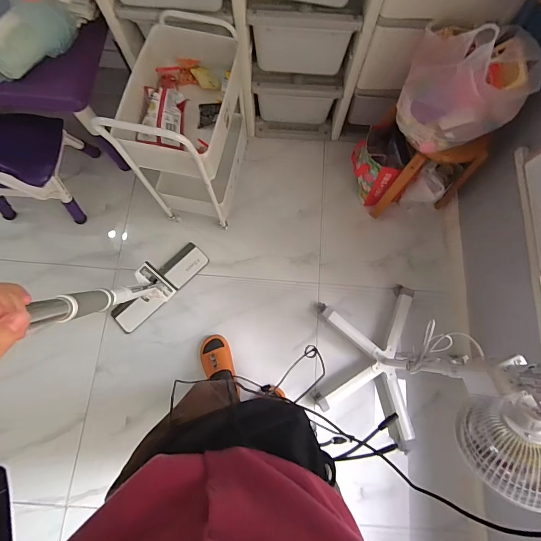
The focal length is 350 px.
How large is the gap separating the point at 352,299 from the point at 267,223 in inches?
18.05

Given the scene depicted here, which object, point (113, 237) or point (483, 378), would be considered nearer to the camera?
point (483, 378)

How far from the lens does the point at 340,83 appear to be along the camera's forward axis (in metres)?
1.217

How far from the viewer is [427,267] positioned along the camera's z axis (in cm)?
137.3

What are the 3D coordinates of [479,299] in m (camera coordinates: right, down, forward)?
(0.714, 0.092, 1.166)

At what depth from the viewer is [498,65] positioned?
0.850 m

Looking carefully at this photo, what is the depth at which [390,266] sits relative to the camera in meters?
1.386

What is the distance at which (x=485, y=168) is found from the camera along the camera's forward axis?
1.150m

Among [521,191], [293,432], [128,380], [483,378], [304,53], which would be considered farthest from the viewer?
[128,380]

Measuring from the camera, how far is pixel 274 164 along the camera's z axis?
4.891 ft

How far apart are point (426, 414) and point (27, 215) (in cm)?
173.7

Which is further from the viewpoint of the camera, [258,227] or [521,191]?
[258,227]

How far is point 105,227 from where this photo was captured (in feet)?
4.656

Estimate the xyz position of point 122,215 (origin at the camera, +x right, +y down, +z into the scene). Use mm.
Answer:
(-601, -234, 1428)

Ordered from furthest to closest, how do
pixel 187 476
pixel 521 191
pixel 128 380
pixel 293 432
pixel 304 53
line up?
pixel 128 380 > pixel 304 53 > pixel 521 191 > pixel 293 432 > pixel 187 476

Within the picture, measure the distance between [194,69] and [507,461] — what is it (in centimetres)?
120.8

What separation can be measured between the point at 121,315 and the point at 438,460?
1249 mm

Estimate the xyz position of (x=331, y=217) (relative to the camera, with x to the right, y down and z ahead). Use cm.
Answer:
(25.4, -22.4, 141.6)

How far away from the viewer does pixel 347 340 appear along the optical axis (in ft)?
4.186

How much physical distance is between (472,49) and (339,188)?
706mm

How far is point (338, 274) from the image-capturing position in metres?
1.373

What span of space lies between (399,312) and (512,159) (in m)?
0.610

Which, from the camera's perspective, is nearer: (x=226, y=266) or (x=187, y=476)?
(x=187, y=476)
